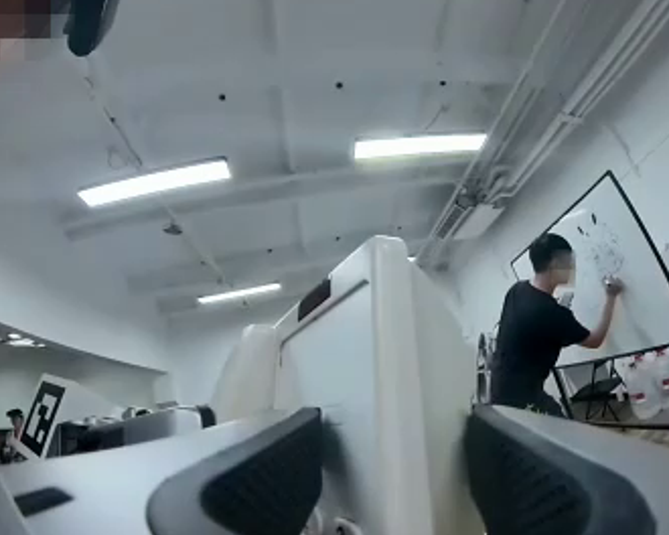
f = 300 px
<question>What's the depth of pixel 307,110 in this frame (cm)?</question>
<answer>300.6</answer>
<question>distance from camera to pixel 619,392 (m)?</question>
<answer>2.314</answer>
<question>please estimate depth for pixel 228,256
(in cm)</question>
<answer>517.3</answer>
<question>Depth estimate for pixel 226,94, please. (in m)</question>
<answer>2.712</answer>
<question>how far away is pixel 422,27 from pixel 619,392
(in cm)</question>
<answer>429.5</answer>
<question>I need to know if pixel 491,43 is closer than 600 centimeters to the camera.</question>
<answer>Yes.</answer>
